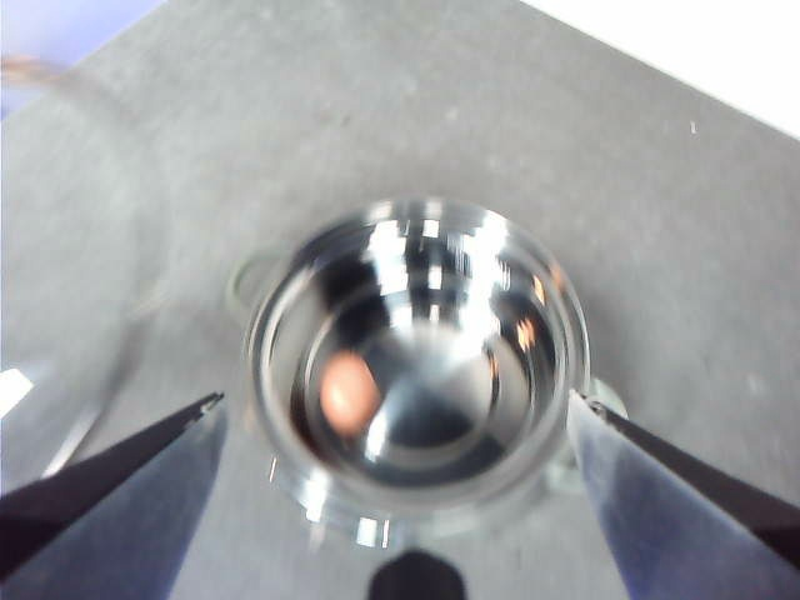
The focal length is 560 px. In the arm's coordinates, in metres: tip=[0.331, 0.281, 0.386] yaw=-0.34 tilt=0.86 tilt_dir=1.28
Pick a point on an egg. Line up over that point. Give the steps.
Egg: at (349, 390)
Spot straight below the gripper: (423, 525)
Error right in the picture ≈ -0.059 m
Error up in the picture ≈ 0.103 m
Picture right, in the arm's axes = (cos(yaw), sin(yaw)) = (cos(-0.34), sin(-0.34)) = (0.943, -0.333)
Picture up, in the arm's axes = (-sin(yaw), cos(yaw)) = (0.333, 0.943)
Move = error right × picture right + error up × picture up = -0.059 × (0.943, -0.333) + 0.103 × (0.333, 0.943) = (-0.021, 0.117) m
Target = tip + move = (0.331, 0.281) + (-0.021, 0.117) = (0.310, 0.398) m
Length of the move = √((-0.021)² + 0.117²) = 0.119 m
Lined up to begin with (within 0.02 m)? 0.119 ≥ 0.02, so no
